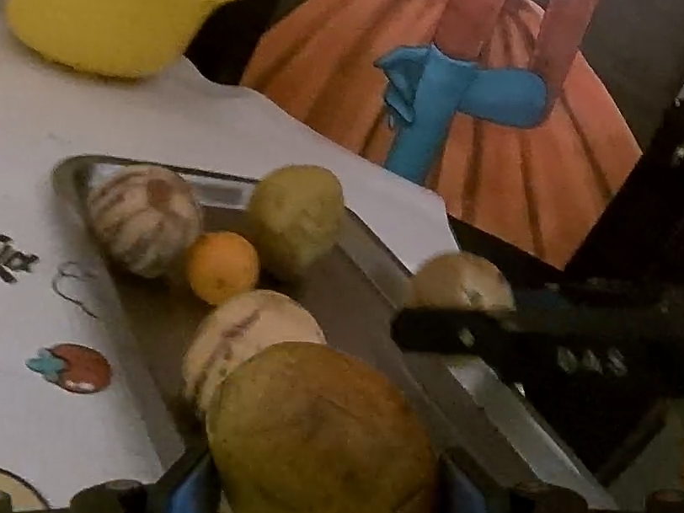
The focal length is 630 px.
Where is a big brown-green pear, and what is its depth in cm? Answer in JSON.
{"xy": [323, 466], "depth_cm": 12.7}
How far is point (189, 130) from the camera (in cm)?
46.3
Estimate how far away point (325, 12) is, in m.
0.779
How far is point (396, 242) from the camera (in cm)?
47.1
